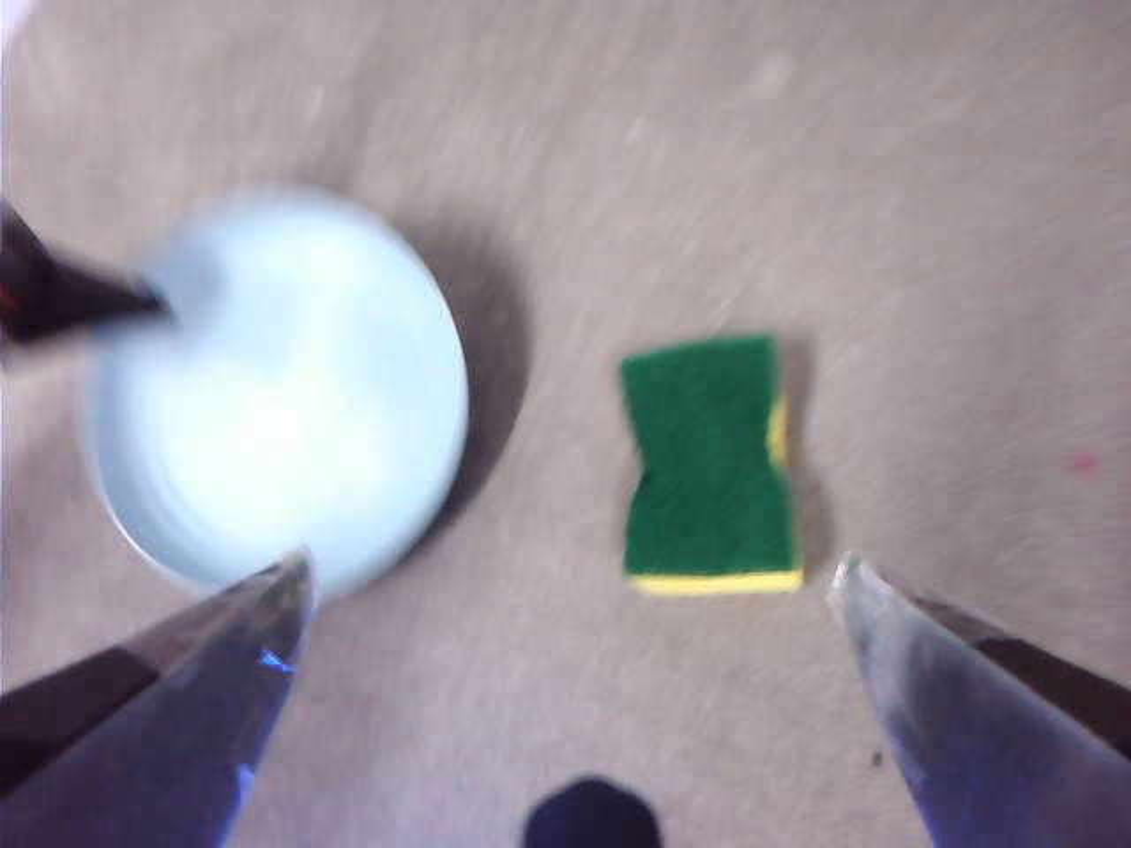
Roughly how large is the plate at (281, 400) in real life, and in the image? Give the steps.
Real size ≈ 20.4 cm
Opposite edges: (184, 581), (383, 224)
Size in the image = sqrt((383 - 184)^2 + (581 - 224)^2) = 409 px
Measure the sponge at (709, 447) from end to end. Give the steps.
Real size ≈ 10.3 cm
Opposite edges: (705, 339), (715, 594)
Size in the image = sqrt((715 - 705)^2 + (594 - 339)^2) = 255 px
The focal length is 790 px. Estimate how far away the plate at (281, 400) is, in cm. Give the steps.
Distance from the camera = focal length * real size / size in the image = 790 * 20.4 / 409 = 39.4 cm
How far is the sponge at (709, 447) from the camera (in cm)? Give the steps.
Distance from the camera = focal length * real size / size in the image = 790 * 10.3 / 255 = 31.9 cm
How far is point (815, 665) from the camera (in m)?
0.302
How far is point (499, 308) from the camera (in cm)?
41.7
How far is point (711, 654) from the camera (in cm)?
31.7
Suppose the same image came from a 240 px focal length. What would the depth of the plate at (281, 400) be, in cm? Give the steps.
Distance from the camera = focal length * real size / size in the image = 240 * 20.4 / 409 = 12.0 cm
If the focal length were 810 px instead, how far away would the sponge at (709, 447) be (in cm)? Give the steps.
Distance from the camera = focal length * real size / size in the image = 810 * 10.3 / 255 = 32.7 cm
